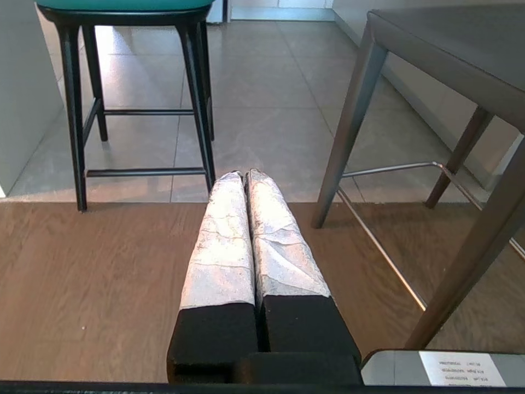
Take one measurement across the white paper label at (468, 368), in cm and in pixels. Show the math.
Physical size ≈ 10.3 cm
Edges: (425, 368), (497, 369)
Apparent size = √((497 − 425)² + (369 − 368)²) = 72 px
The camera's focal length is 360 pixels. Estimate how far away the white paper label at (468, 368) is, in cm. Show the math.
Depth = focal length × physical size / apparent size = 360 × 10.3 / 72 = 51.5 cm
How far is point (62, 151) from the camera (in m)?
1.299
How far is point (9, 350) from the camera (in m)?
0.770
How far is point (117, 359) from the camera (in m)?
0.764
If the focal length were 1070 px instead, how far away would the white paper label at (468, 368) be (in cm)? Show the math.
Depth = focal length × physical size / apparent size = 1070 × 10.3 / 72 = 153.1 cm
